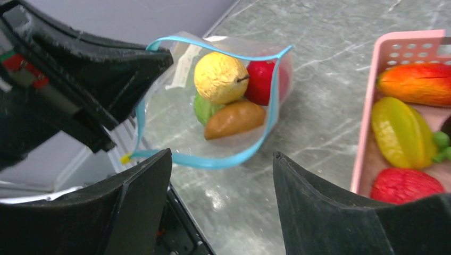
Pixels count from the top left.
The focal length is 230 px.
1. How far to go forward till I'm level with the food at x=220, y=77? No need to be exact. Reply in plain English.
In the pointing direction, the distance still to close between the jaws and the food at x=220, y=77 is 0.14 m.
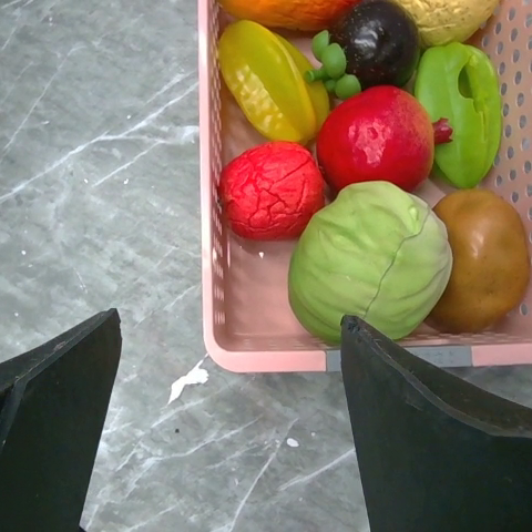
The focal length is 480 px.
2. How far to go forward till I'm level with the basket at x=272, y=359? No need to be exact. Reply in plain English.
In the pointing direction, the distance still to close between the jaws and the basket at x=272, y=359 is 0.05 m.
